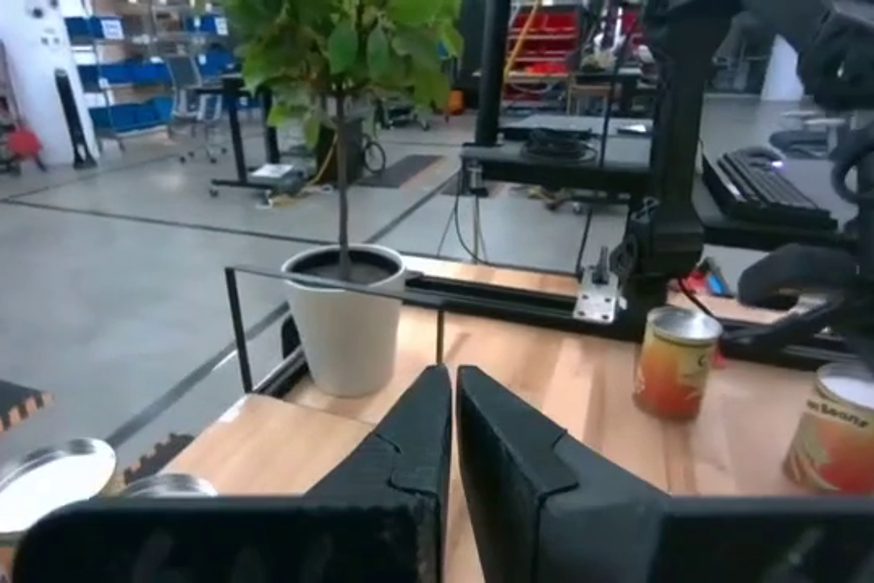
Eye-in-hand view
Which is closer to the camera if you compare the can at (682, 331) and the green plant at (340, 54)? The green plant.
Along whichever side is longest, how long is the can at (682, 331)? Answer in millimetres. 112 millimetres.
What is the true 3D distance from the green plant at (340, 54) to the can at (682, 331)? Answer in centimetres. 40.1 centimetres.
